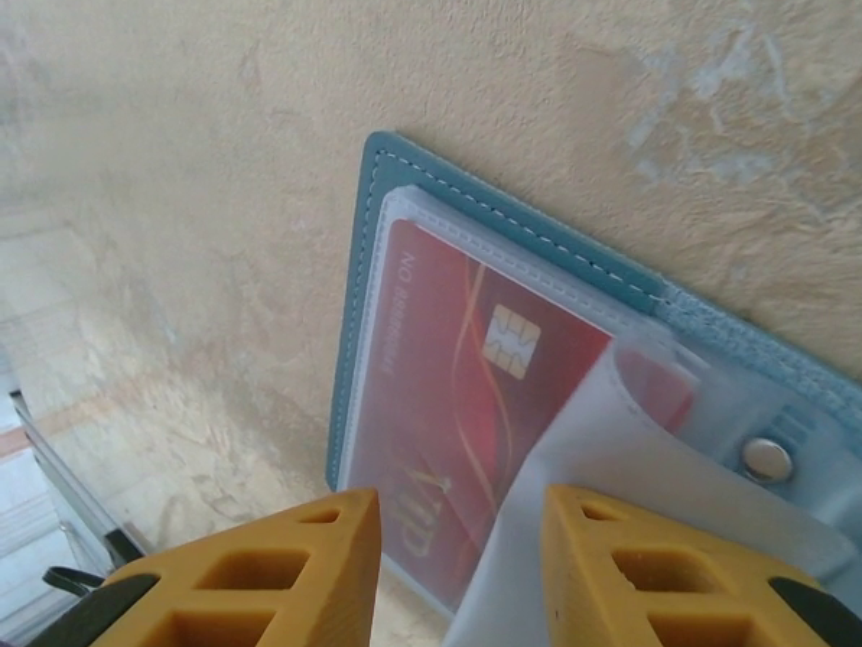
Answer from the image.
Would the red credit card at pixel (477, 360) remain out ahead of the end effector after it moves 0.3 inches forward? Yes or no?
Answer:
Yes.
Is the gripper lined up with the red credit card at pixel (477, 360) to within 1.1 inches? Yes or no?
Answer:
Yes.
